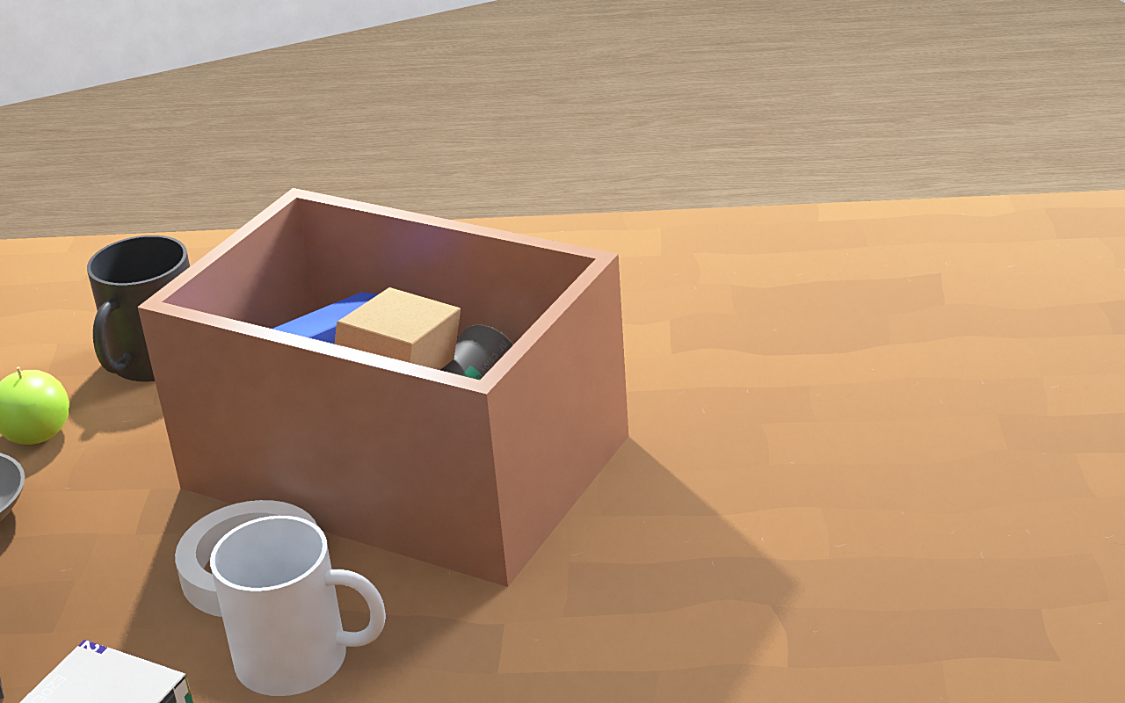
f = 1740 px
Looking at this photo, is the surface at (1071, 641) or the surface at (767, 142) farther from where the picture was taken? Tell me briefly.
=> Looks like the surface at (767, 142).
Give me the range from the camera to the mug at (288, 616). [m] Tell me briefly.
=> Its depth is about 1.14m.
Would you say the box at (402, 329) sits under 0.6m away from the camera?
=> no
Which is closest to the camera between the surface at (70, 447) and the surface at (234, 604)? Tell me briefly.
=> The surface at (234, 604) sits closer.
I'd like the distance from the camera to the surface at (440, 452). [m] Tell me briefly.
=> Approximately 1.22m.
How much distance lies between the mug at (288, 616) and the box at (402, 329), point to point (m)? Tell me briefly.
=> I get 0.23m.
